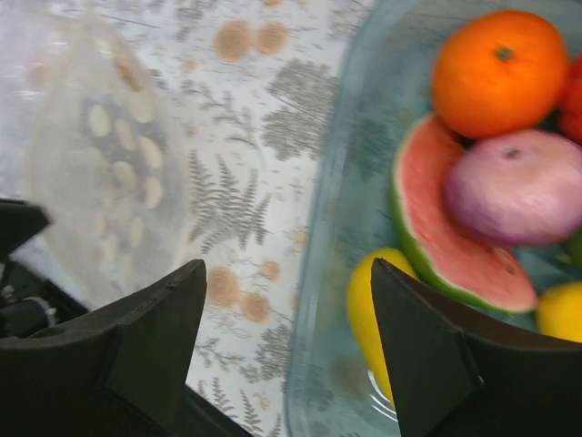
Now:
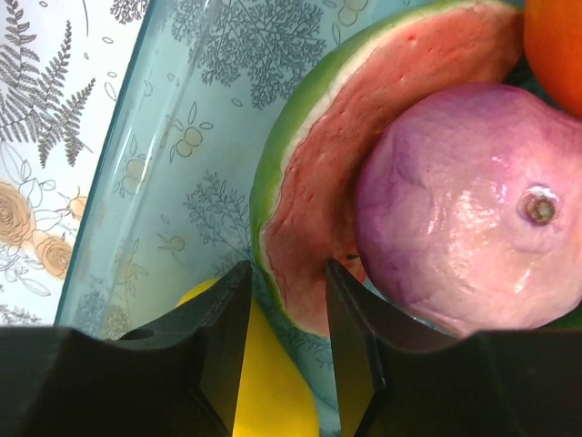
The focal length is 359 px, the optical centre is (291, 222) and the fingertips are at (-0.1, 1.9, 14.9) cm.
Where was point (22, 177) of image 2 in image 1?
[231, 260]
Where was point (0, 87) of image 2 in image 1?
[217, 212]
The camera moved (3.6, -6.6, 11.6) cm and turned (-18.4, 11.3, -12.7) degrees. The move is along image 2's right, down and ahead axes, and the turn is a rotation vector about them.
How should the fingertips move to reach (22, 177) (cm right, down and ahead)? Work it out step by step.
Same point in image 1: (231, 260)
Lens distortion: small
Without the rotation = (231, 260) rotated by (18.4, -11.3, 12.7) degrees = (158, 119)
Shift in x = 158 - 22 = 136 px
Pixels from centre = 158 - 291 = -133 px
Depth = (focal length × move right - pixels from centre × move ahead) / shift = (359 × 3.6 - (-133) × 11.6) / 136 = (1292.4 - (-1542.8)) / 136 = 2835.2 / 136 = 20.8 cm
Right of the camera ≈ -15.8 cm
Down from the camera ≈ -2.7 cm
From the fingertips = (right, down, depth) - fingertips = (-15.8, -2.7, 20.8) - (-0.1, 1.9, 14.9) = (-15.7, -4.6, 5.9) cm
If I closed now, would that point be between the fingertips? no
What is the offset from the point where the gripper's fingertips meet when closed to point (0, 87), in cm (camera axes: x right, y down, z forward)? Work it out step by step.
Same point in image 1: (217, 212)
Lens distortion: small
Without the rotation = (217, 212) rotated by (18.4, -11.3, 12.7) degrees = (149, 60)
Shift in x = 149 - 0 = 149 px
Pixels from centre = 149 - 291 = -142 px
Depth = (focal length × move right - pixels from centre × move ahead) / shift = (359 × 3.6 - (-142) × 11.6) / 149 = (1292.4 - (-1647.2)) / 149 = 2939.6 / 149 = 19.7 cm
Right of the camera ≈ -16.2 cm
Down from the camera ≈ -7.5 cm
From the fingertips = (right, down, depth) - fingertips = (-16.2, -7.5, 19.7) - (-0.1, 1.9, 14.9) = (-16.1, -9.4, 4.8) cm
If I closed now, would that point be between the fingertips? no
